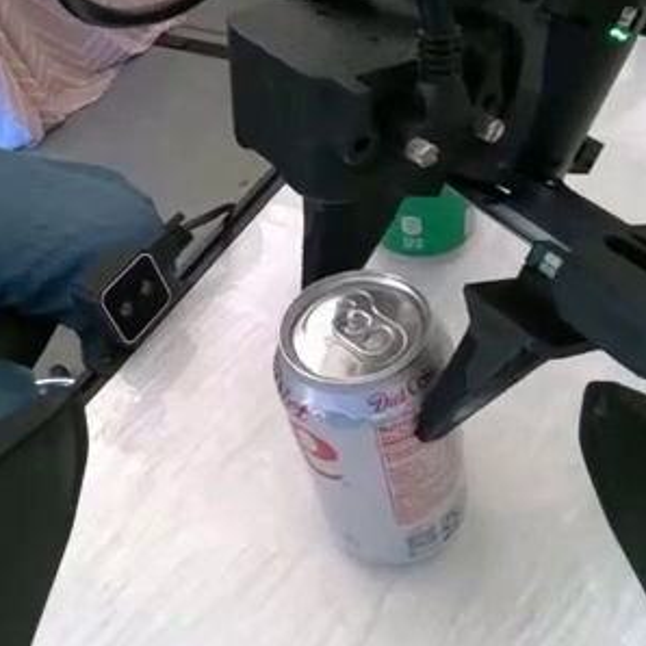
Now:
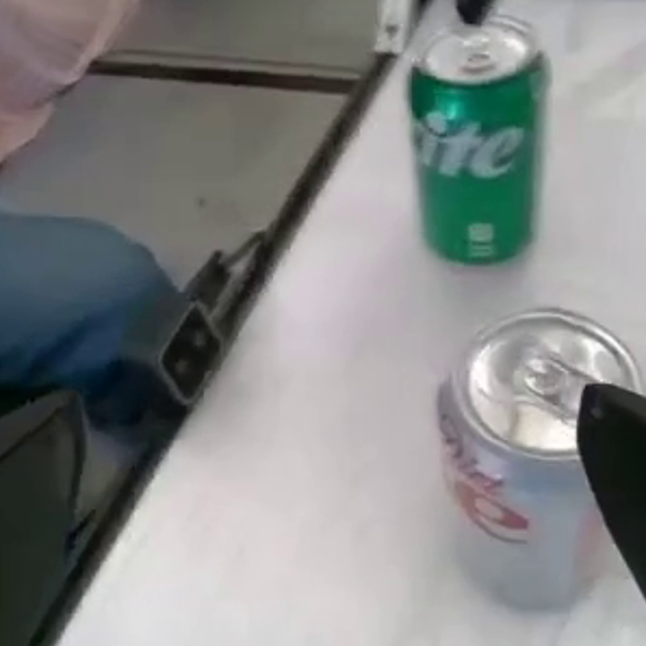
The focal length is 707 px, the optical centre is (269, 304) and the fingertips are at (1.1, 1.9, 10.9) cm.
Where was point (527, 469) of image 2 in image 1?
[327, 400]
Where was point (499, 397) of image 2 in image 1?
[318, 339]
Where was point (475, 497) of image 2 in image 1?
[297, 428]
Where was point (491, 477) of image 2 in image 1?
[297, 404]
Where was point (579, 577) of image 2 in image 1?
[408, 524]
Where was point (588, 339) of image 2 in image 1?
[402, 297]
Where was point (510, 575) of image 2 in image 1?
[349, 519]
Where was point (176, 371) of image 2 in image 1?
[119, 313]
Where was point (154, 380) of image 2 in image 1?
[98, 318]
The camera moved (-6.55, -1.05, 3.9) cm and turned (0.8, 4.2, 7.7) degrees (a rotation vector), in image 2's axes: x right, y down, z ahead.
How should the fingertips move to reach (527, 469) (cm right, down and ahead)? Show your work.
In image 1: (327, 400)
Lens distortion: small
Corrected for the turn = (327, 400) rotated by (-0.8, -4.2, -7.7) degrees = (288, 404)
Disparity in x = 288 − 527 = -239 px
Pixels from centre = 288 − 269 = 19 px
Depth = (focal length × move right − pixels from centre × move ahead) / disparity = (707 × (-6.55) − 19 × 3.9) / (-239) = (-4630.85 − 74.1) / (-239) = -4704.95 / (-239) = 19.7 cm
Right of the camera = (x − centre x) × depth / focal length = (527 − 269) × 19.7 / 707 = 7.2 cm
Down from the camera = (y − centre y) × depth / focal length = (469 − 304) × 19.7 / 707 = 4.6 cm
From the fingertips = (right, down, depth) − fingertips = (7.2, 4.6, 19.7) − (1.1, 1.9, 10.9) = (6.1, 2.7, 8.8) cm
Between the fingers? no
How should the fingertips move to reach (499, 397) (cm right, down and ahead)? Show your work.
In image 1: (318, 339)
Lens distortion: small
Corrected for the turn = (318, 339) rotated by (-0.8, -4.2, -7.7) degrees = (271, 345)
Disparity in x = 271 − 499 = -228 px
Pixels from centre = 271 − 269 = 2 px
Depth = (focal length × move right − pixels from centre × move ahead) / disparity = (707 × (-6.55) − 2 × 3.9) / (-228) = (-4630.85 − 7.8) / (-228) = -4638.65 / (-228) = 20.3 cm
Right of the camera = (x − centre x) × depth / focal length = (499 − 269) × 20.3 / 707 = 6.6 cm
Down from the camera = (y − centre y) × depth / focal length = (397 − 304) × 20.3 / 707 = 2.7 cm
From the fingertips = (right, down, depth) − fingertips = (6.6, 2.7, 20.3) − (1.1, 1.9, 10.9) = (5.5, 0.8, 9.4) cm
Between the fingers? no
